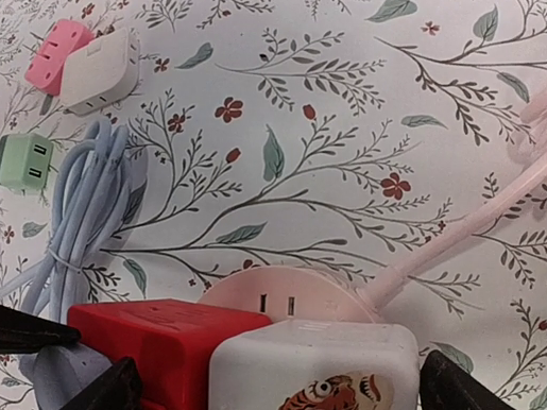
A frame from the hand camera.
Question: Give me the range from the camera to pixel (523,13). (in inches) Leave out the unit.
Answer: 6.8

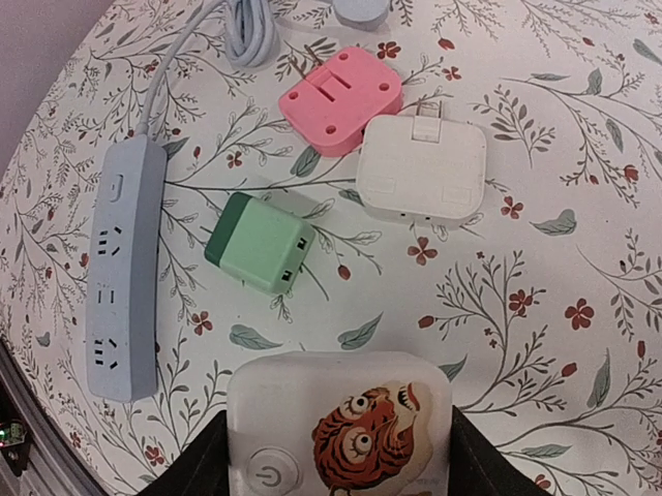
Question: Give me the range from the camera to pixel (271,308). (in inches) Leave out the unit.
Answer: 7.5

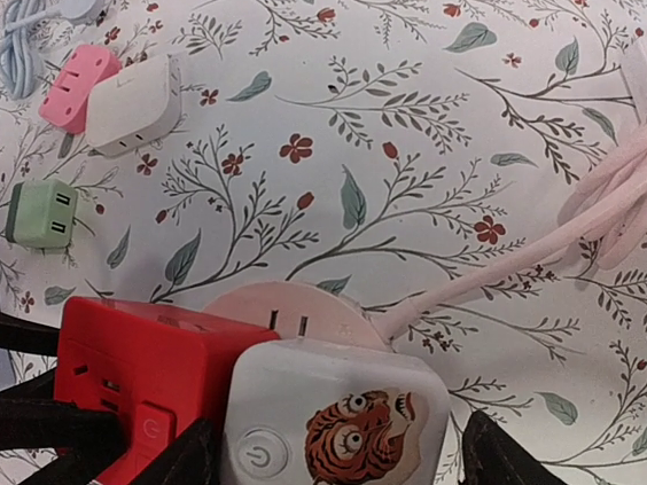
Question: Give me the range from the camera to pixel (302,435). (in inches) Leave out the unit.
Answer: 3.4

